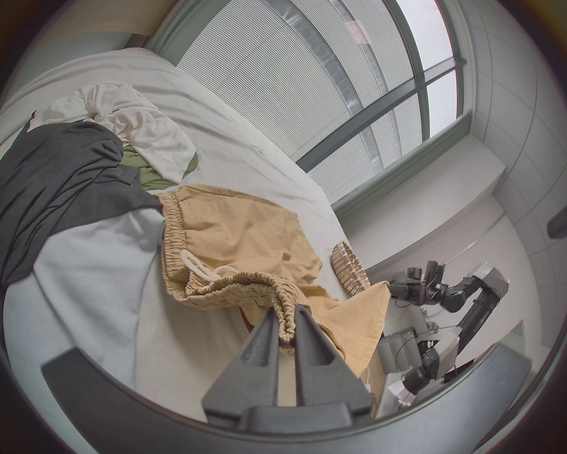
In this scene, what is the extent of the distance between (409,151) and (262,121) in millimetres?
1701

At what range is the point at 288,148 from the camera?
4.379 ft

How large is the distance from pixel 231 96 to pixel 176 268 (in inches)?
48.12

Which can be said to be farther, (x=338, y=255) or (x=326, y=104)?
(x=326, y=104)

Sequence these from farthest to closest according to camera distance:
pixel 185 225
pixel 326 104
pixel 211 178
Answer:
pixel 326 104 > pixel 211 178 > pixel 185 225

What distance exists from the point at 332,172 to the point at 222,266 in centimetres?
158.6

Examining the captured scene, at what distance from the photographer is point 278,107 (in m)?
1.01

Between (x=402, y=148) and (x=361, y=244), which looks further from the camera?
(x=361, y=244)

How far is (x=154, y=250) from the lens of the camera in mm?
161

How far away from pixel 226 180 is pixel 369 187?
1780mm

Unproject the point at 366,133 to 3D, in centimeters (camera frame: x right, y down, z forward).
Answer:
(79.3, -89.2, 120.3)

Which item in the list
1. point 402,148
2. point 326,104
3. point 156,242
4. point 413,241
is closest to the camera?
point 156,242

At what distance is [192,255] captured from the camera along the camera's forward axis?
6.51 inches

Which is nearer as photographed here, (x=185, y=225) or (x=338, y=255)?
(x=185, y=225)

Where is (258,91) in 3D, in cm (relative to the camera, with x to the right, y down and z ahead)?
(-17.9, -98.5, 87.4)

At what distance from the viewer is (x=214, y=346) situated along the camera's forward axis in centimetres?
15.3

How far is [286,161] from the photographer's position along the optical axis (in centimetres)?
101.4

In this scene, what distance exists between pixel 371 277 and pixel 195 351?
2636 millimetres

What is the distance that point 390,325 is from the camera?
6.129 feet

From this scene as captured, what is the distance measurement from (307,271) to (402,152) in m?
1.94

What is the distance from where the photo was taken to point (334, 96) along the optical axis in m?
1.00

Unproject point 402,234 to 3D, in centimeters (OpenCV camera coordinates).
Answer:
(149.7, 9.1, 162.4)

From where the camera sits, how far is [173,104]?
326 millimetres
